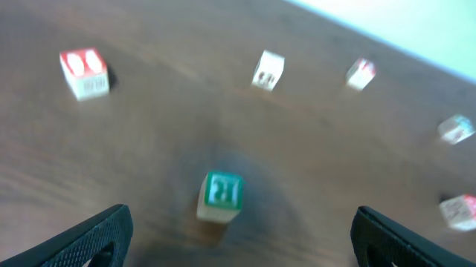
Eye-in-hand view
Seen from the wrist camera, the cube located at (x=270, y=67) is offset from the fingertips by 3.9 centimeters to the right.
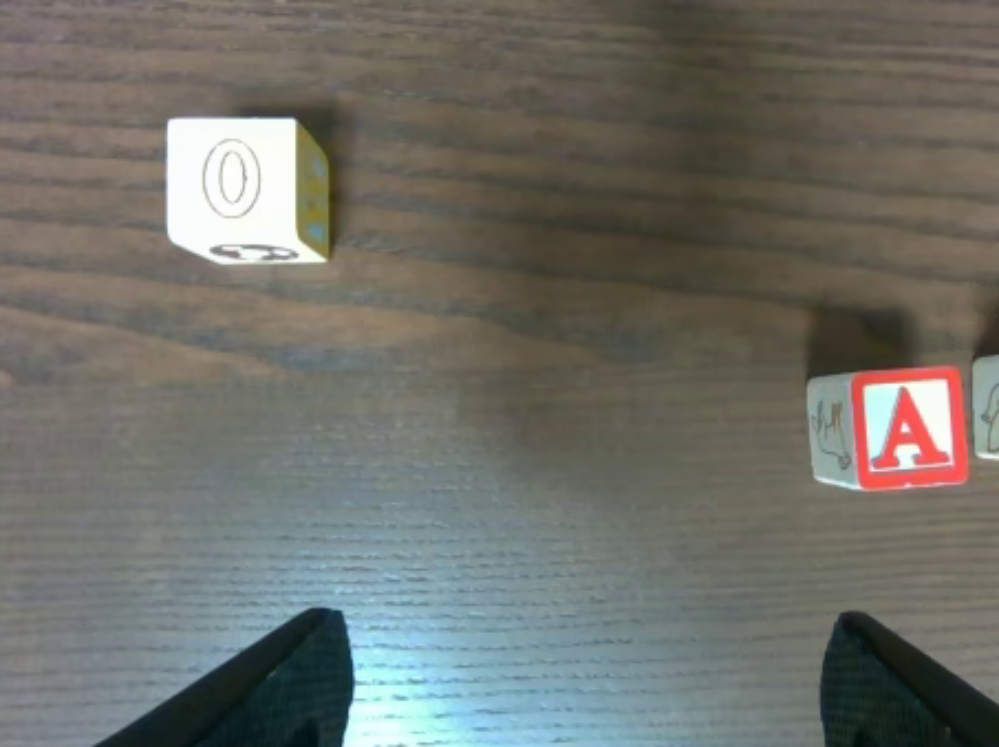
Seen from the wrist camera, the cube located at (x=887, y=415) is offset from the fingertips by 7.7 centimeters to the right.
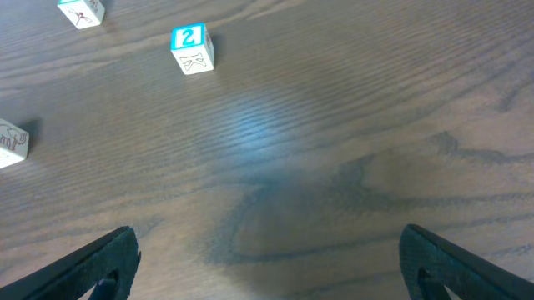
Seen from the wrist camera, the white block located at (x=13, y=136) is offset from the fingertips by 21.6 centimeters to the left.
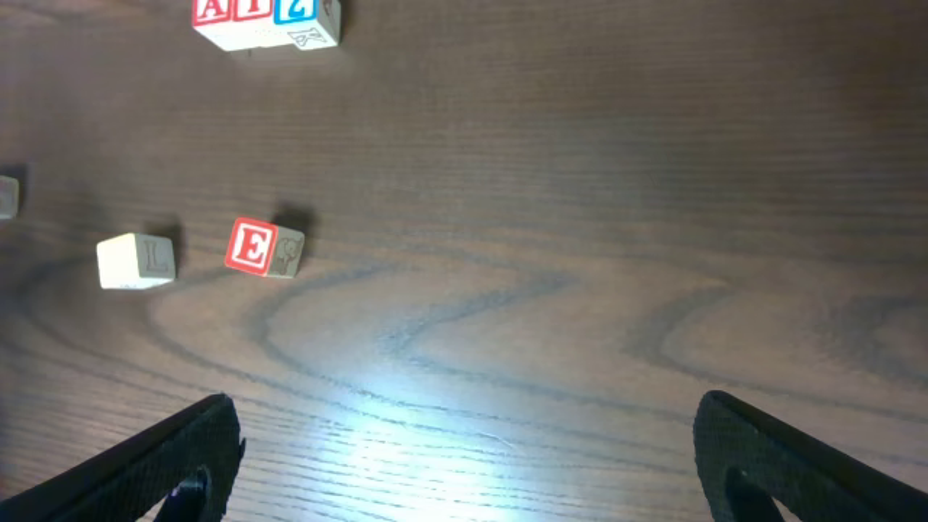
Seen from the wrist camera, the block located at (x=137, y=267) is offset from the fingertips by 20.2 centimeters to the left.
